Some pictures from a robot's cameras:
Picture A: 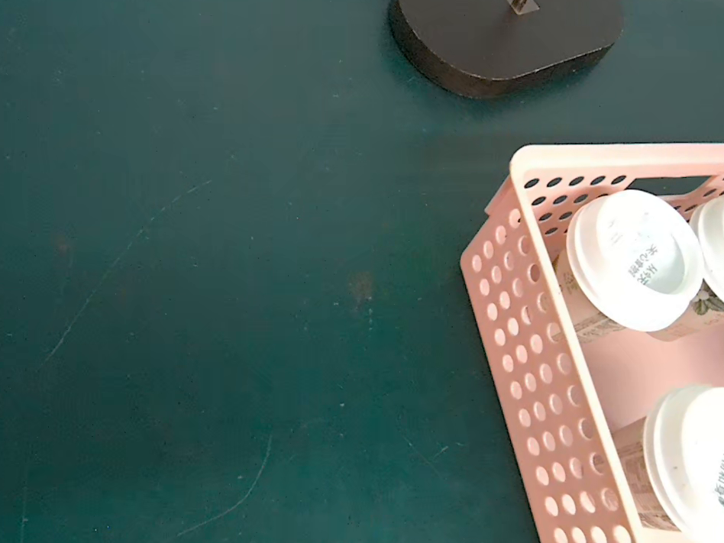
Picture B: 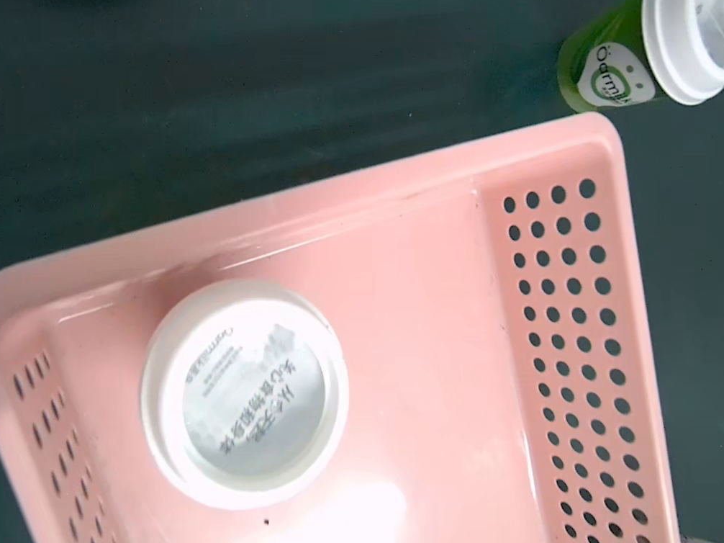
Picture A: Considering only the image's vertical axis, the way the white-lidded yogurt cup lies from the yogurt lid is down.
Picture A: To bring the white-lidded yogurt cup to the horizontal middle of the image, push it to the left.
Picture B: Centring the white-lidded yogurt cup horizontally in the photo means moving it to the right.
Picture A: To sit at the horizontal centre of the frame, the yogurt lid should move left.
